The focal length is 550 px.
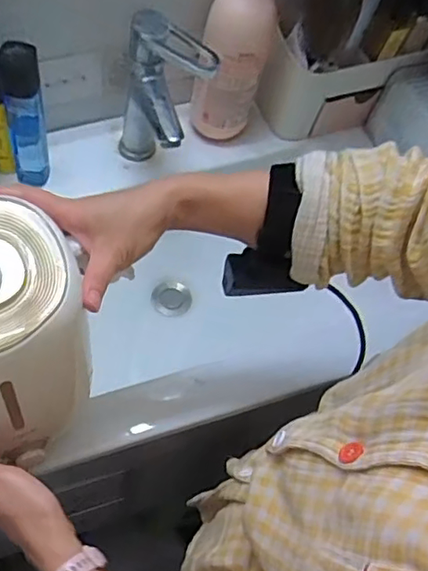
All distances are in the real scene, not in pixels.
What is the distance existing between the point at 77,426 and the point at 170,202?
0.891 ft

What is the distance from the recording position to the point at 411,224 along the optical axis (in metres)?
0.43

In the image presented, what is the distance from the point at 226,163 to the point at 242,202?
15.22 inches

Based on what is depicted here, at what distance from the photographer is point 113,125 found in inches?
32.47

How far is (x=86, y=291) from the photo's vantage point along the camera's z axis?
41.7 centimetres

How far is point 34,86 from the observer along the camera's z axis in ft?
2.20

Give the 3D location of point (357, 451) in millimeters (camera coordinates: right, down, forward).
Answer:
(85, 102, 341)

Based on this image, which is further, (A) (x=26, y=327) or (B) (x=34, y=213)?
(B) (x=34, y=213)

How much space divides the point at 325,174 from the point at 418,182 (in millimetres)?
61

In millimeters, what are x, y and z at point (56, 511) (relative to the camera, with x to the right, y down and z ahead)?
(-119, 170, 382)

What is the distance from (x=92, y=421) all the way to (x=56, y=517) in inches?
8.27

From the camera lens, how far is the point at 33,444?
0.48 metres

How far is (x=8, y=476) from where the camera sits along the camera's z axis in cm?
38.1

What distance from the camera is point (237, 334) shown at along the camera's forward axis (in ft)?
2.64

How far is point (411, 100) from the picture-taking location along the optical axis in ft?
2.70

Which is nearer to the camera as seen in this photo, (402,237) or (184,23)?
(402,237)

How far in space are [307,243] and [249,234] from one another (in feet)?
0.15

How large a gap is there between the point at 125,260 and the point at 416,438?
24.7 cm

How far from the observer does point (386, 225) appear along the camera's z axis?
43.9 centimetres

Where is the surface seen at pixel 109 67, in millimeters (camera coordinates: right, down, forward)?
(-144, -269, 791)

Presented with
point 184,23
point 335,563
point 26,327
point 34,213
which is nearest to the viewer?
point 335,563

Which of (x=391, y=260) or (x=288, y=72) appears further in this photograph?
(x=288, y=72)

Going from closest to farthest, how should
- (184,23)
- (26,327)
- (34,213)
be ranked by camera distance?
(26,327) < (34,213) < (184,23)
